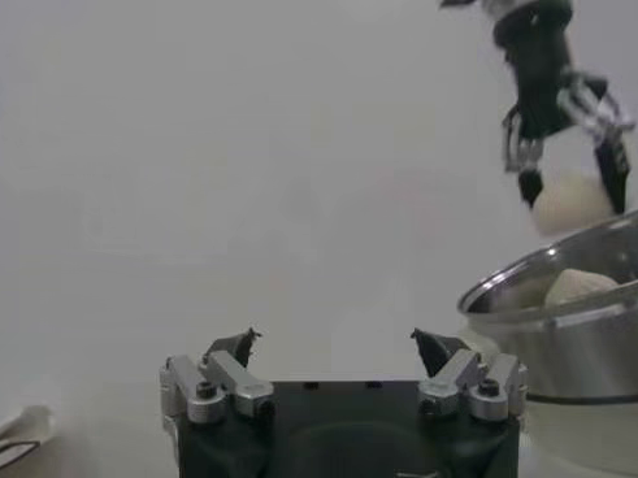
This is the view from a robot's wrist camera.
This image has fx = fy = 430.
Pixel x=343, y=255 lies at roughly 684 mm from the camera.
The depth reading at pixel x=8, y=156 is 697 mm.
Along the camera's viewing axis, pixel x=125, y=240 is 688 mm out.
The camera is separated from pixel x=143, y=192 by 687 mm.
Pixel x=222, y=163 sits 684 mm from the camera.
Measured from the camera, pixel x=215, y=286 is 685 mm away.
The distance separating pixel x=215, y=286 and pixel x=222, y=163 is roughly 198 mm.
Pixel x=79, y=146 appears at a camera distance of 689 mm.
